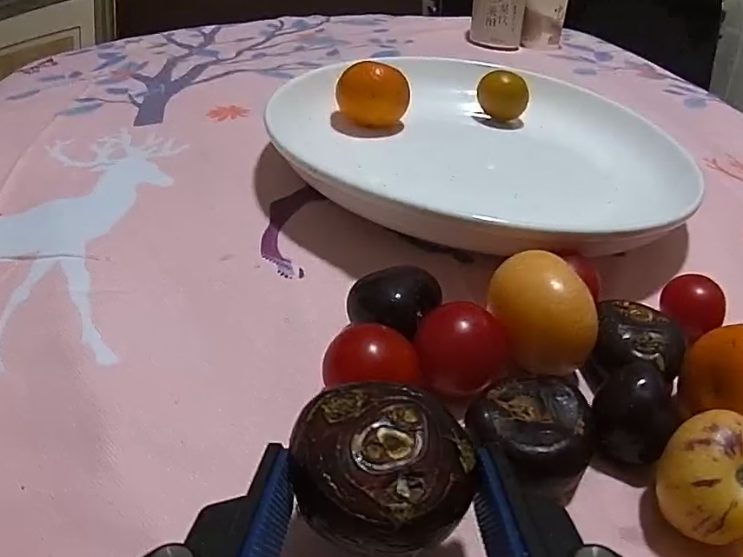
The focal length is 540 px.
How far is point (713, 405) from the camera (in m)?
0.15
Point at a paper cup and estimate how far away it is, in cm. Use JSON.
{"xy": [546, 3], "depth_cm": 57.0}
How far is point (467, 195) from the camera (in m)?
0.27
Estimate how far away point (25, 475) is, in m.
0.14
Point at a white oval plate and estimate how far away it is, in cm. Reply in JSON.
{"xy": [585, 176], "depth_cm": 30.4}
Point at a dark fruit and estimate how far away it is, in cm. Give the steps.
Location: (381, 459)
Endpoints: (293, 467), (476, 467)
Size in the image = 476 - 293 = 183 px
Actual size ≈ 3.9 cm
Depth = focal length * actual size / size in the image = 540 * 3.9 / 183 = 11.5 cm
